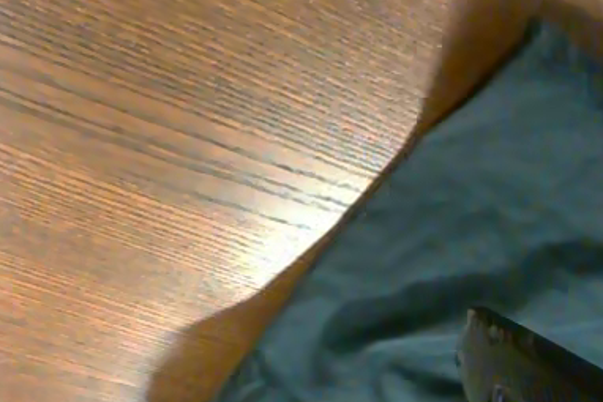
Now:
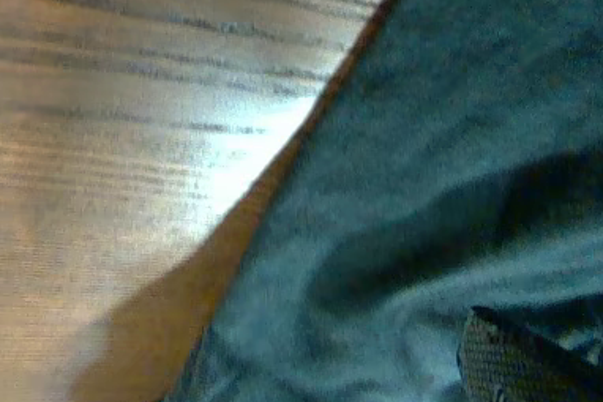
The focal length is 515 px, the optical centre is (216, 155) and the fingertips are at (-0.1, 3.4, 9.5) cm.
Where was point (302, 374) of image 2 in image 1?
[308, 395]
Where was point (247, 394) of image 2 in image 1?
[271, 398]
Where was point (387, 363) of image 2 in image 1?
[367, 395]
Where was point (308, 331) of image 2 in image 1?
[316, 364]
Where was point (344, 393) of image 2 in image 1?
out of view
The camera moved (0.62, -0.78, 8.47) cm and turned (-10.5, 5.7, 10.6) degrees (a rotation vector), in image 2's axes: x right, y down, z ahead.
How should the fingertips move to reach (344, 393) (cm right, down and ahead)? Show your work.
Same point in image 1: out of view, so can't triangulate
Depth by eye ~ 15.5 cm
Right of the camera = (x - centre x) * depth / focal length = (344 - 216) * 15.5 / 515 = 3.9 cm
Down from the camera = (y - centre y) * depth / focal length = (393 - 155) * 15.5 / 515 = 7.2 cm
Offset = (right, down, depth) - fingertips = (3.9, 7.2, 15.5) - (-0.1, 3.4, 9.5) = (4.0, 3.8, 6.0) cm
Between the fingers? no
